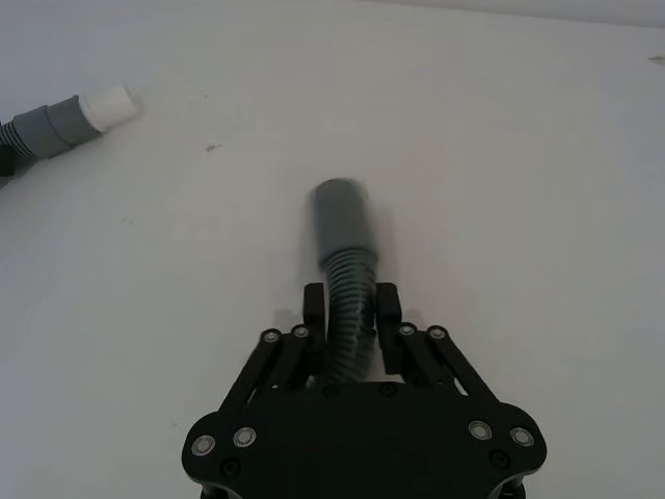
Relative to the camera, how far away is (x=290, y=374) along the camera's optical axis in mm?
138

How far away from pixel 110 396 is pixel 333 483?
12.6cm

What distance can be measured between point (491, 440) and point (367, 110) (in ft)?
0.653

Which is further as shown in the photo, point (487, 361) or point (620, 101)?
point (620, 101)

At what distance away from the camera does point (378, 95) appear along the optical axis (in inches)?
10.02

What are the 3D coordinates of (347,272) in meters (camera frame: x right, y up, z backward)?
(0.005, -0.010, -0.170)

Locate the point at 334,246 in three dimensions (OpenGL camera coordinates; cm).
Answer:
(0.0, 0.1, -17.6)

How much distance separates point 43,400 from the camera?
17.6cm

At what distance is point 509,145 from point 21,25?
0.379 meters

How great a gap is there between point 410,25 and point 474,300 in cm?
20.9

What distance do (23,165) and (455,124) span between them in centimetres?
25.4

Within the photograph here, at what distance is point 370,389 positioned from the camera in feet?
0.386

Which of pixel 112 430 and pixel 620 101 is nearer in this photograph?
pixel 112 430

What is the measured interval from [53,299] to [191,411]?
3.86 inches

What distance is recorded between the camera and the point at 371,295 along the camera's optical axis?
0.167 metres

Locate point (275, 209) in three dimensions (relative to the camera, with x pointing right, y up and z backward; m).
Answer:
(-0.031, 0.021, -0.217)

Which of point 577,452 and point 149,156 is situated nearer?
point 577,452

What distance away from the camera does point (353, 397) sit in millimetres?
115

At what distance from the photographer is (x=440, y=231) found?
0.197 m

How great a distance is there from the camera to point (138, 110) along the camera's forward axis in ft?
0.851

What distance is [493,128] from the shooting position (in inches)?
8.84
